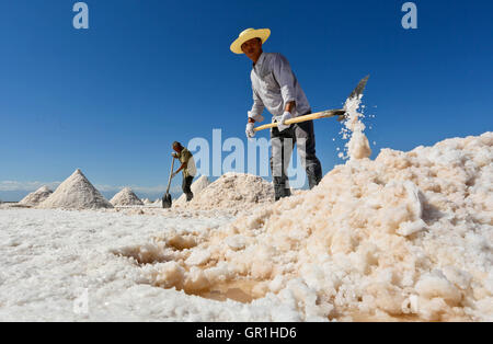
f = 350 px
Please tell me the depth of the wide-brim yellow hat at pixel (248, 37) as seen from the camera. 11.2 feet
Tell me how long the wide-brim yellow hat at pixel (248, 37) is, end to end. 1.4 feet
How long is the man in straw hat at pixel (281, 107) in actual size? 5.5 feet
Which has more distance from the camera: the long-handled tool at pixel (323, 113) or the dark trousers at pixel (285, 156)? The dark trousers
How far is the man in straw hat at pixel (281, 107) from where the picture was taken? 11.7 feet
